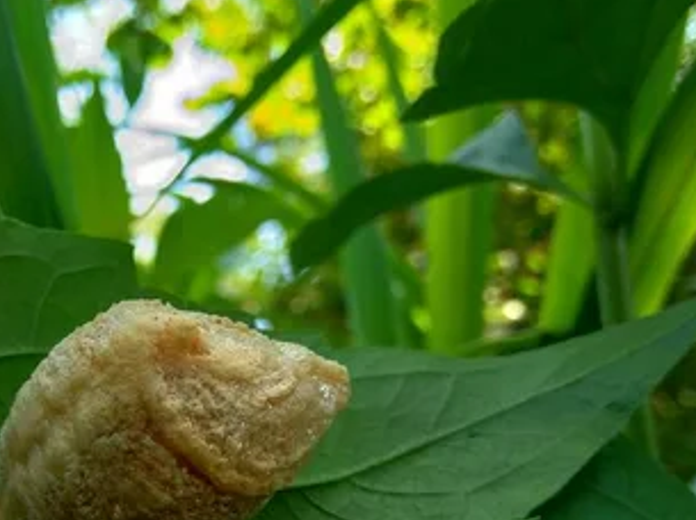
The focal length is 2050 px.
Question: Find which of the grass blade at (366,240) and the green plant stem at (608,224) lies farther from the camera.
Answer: grass blade

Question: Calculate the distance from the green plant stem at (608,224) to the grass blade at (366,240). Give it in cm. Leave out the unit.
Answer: 6.8

